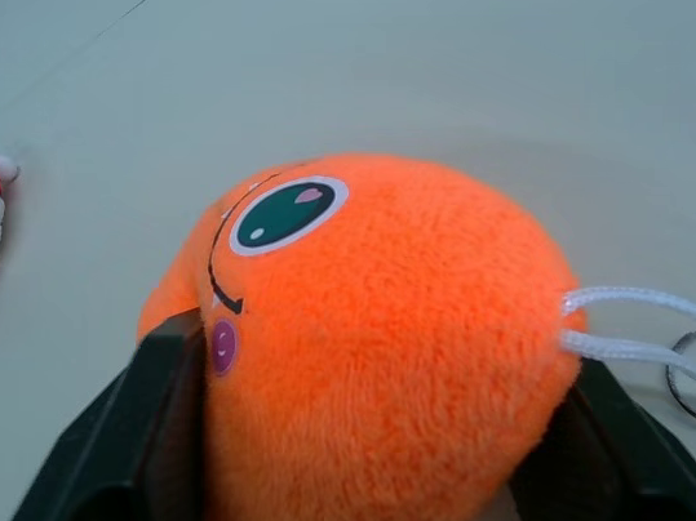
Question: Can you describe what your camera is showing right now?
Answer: A bright orange plush toy with a printed cartoon face sits between two dark gripper fingers above a plain pale grey surface.

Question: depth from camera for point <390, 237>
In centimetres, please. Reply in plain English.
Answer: The depth is 7.2 cm.

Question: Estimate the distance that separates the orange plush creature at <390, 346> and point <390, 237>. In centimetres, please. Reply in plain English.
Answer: Around 1.7 cm.

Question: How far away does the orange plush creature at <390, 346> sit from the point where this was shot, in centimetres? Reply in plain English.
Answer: Estimated at 6.3 cm.

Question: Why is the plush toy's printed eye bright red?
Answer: It isn't red; it's dark green.

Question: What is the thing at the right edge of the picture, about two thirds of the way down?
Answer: It's a white cord loop with a metal ring by its end.

